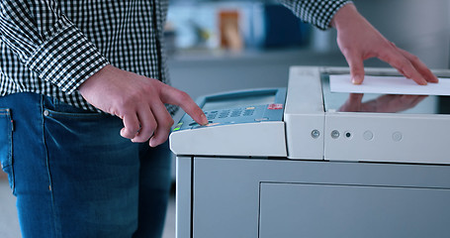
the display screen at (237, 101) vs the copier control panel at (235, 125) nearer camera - The copier control panel
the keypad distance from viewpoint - 1.2 m
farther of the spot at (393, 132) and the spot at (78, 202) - The spot at (78, 202)
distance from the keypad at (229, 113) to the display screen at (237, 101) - 0.2 m
